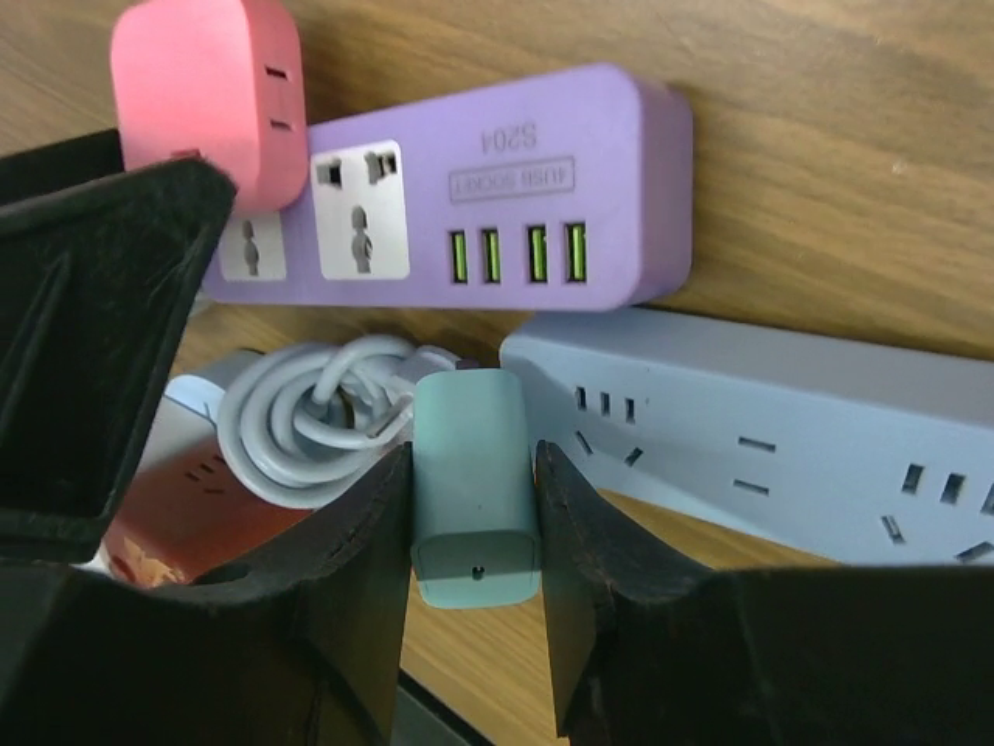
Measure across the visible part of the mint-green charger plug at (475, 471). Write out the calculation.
Real span ≈ 5.5 cm
Edges: (475, 369), (475, 608)
Span in pixels = 608 − 369 = 239 px
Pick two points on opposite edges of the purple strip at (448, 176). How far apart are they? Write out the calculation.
Real span ≈ 4.8 cm
Edges: (448, 97), (448, 306)
Span in pixels = 306 − 97 = 209 px
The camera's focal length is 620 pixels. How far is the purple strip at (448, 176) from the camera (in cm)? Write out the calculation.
Distance = focal length × real span ÷ span in pixels = 620 × 4.8 ÷ 209 = 14.2 cm
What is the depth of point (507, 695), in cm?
28.3
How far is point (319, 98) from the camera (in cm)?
19.8
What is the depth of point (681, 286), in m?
0.157
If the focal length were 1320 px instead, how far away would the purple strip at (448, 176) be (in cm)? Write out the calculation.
Distance = focal length × real span ÷ span in pixels = 1320 × 4.8 ÷ 209 = 30.3 cm
